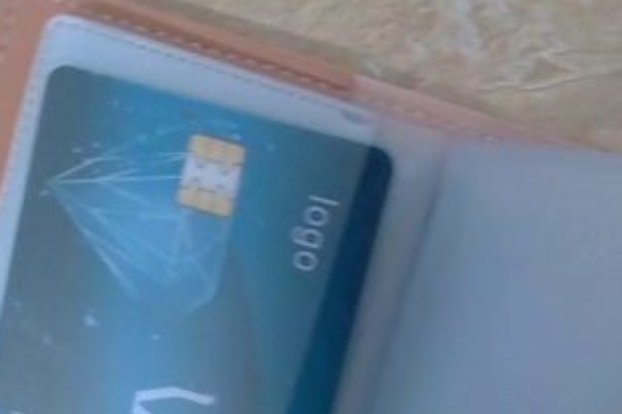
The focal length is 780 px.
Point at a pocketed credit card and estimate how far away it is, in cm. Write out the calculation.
Location: (195, 244)
Endpoints: (1, 321), (332, 404)
Size in pixels = √((332 − 1)² + (404 − 321)²) = 341 px
Physical size ≈ 5.5 cm
Distance = focal length × physical size ÷ size in pixels = 780 × 5.5 ÷ 341 = 12.6 cm
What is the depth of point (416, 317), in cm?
11.7
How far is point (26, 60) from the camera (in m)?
0.13
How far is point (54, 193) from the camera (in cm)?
12.1
